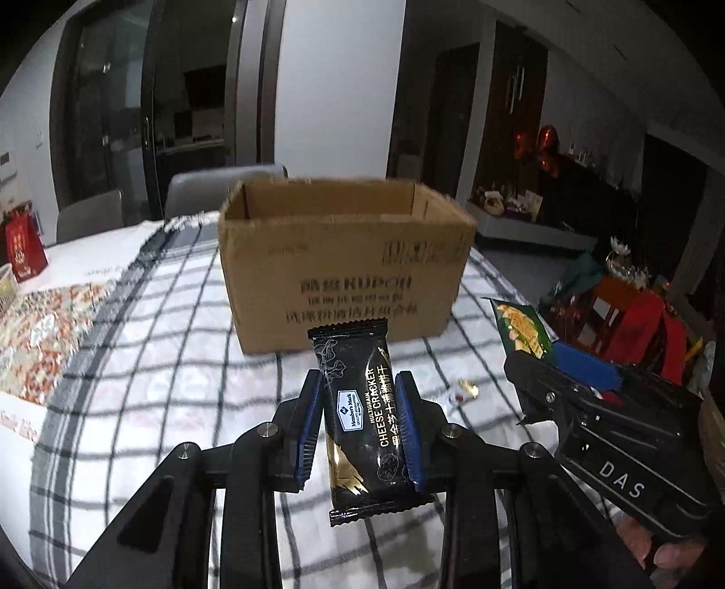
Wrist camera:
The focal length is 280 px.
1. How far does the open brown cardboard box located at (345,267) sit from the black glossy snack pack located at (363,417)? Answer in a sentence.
Going straight from the black glossy snack pack located at (363,417) to the open brown cardboard box located at (345,267) covers 14.9 cm.
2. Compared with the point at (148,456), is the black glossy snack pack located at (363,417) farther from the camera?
No.
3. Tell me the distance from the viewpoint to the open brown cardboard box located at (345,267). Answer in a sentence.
In this image, the depth of the open brown cardboard box located at (345,267) is roughly 23.4 cm.
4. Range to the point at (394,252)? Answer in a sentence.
The point at (394,252) lies at roughly 23.4 cm from the camera.
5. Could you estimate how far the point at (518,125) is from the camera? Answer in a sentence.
The point at (518,125) lies at roughly 183.7 cm from the camera.
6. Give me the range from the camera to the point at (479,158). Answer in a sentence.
The z-distance from the camera to the point at (479,158) is 208.1 cm.
